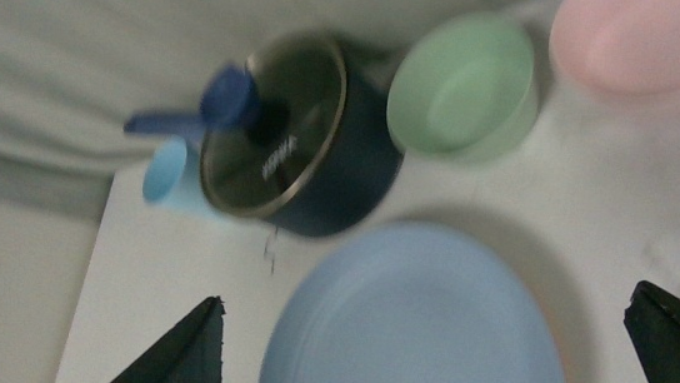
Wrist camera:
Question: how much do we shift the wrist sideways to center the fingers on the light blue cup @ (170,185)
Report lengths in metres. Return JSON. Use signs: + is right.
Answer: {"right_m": -0.195}

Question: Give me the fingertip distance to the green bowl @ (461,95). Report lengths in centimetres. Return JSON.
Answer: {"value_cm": 31.4}

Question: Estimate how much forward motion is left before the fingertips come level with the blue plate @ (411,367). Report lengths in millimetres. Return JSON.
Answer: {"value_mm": 157}

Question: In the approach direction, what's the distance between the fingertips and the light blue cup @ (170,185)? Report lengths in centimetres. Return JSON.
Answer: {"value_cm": 33.8}

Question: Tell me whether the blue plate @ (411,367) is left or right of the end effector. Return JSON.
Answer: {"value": "right"}

